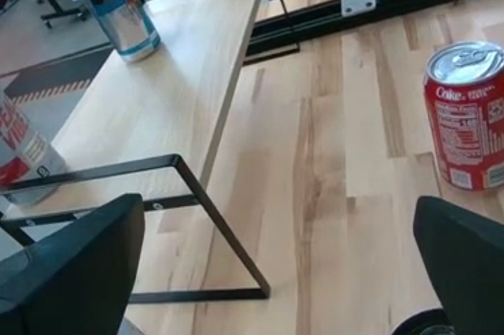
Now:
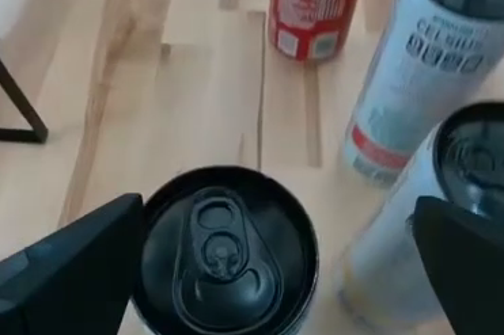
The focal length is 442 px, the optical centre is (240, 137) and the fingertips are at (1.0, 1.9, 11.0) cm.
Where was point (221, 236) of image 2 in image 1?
out of view
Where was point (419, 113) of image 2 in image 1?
out of view
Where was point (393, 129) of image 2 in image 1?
out of view
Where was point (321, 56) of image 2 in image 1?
[497, 184]
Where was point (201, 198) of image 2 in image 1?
out of view
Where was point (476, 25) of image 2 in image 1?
out of view
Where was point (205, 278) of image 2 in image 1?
out of view
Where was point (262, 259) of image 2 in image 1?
out of view
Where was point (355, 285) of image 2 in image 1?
out of view
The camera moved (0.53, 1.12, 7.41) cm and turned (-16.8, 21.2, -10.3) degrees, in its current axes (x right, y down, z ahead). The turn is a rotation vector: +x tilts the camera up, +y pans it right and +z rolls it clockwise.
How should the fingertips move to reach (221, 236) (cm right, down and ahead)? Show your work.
Match in image 1: out of view, so can't triangulate
Depth: about 12.4 cm
Right of the camera = (x - centre x) * depth / focal length = (221 - 240) * 12.4 / 442 = -0.5 cm
Down from the camera = (y - centre y) * depth / focal length = (236 - 137) * 12.4 / 442 = 2.8 cm
From the fingertips = (right, down, depth) - fingertips = (-0.5, 2.8, 12.4) - (1.0, 1.9, 11.0) = (-1.5, 0.9, 1.4) cm
Between the fingers? maybe
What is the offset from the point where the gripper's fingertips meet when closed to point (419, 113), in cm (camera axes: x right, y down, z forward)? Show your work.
Match in image 1: out of view, so can't triangulate
Depth: about 22.8 cm
Right of the camera = (x - centre x) * depth / focal length = (419 - 240) * 22.8 / 442 = 9.2 cm
Down from the camera = (y - centre y) * depth / focal length = (113 - 137) * 22.8 / 442 = -1.2 cm
From the fingertips = (right, down, depth) - fingertips = (9.2, -1.2, 22.8) - (1.0, 1.9, 11.0) = (8.2, -3.1, 11.8) cm
Between the fingers? no
